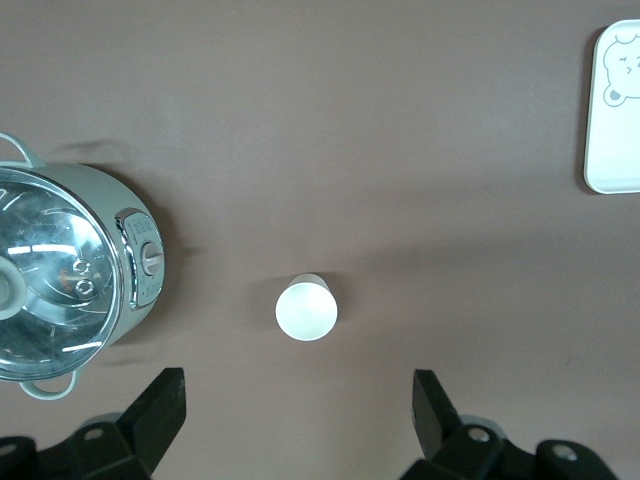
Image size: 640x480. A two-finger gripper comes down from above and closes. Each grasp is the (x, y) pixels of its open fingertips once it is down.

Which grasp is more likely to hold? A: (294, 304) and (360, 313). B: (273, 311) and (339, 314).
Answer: B

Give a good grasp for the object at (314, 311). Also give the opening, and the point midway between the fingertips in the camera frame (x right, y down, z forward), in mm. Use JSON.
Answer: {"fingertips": [[272, 301], [340, 307]], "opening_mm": 90, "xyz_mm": [-22, 79, 509]}

